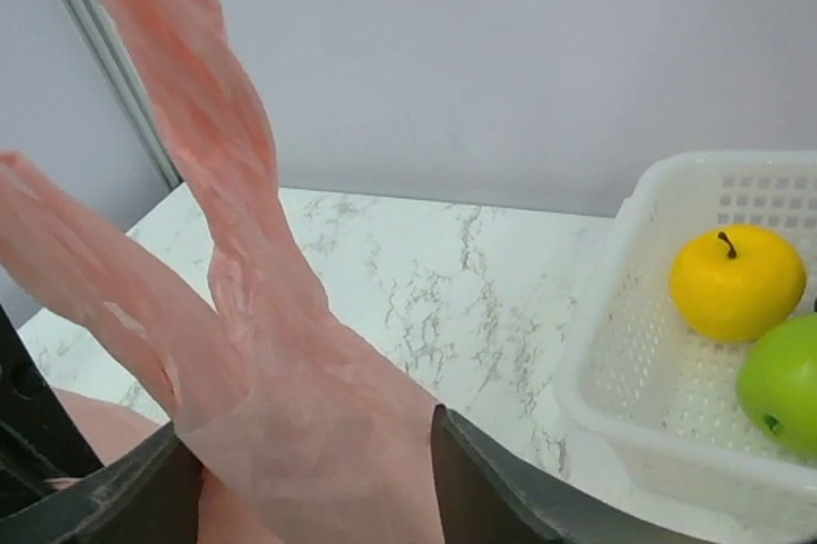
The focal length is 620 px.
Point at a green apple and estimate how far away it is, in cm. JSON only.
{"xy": [789, 369], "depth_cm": 33.9}
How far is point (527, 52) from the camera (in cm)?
53.8
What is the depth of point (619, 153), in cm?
55.7
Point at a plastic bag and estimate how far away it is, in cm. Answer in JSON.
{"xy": [333, 522], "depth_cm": 12.7}
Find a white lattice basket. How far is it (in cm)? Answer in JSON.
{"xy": [641, 383], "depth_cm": 41.3}
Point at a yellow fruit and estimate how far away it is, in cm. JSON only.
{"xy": [738, 278], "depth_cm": 39.9}
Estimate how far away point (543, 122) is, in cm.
57.5
